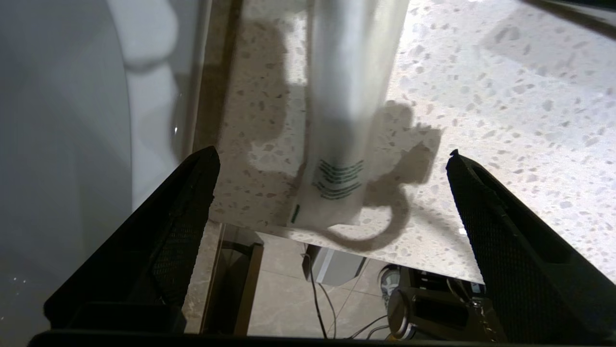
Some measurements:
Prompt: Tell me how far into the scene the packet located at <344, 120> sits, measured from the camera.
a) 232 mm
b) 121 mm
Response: b

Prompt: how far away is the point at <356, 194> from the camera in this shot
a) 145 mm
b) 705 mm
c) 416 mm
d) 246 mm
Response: a

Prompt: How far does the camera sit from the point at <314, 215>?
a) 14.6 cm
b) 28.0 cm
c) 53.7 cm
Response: a

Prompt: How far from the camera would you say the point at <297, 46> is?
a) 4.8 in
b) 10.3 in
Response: a

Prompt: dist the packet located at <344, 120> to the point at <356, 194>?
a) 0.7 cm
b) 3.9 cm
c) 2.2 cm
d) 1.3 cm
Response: b

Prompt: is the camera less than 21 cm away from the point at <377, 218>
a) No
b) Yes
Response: b

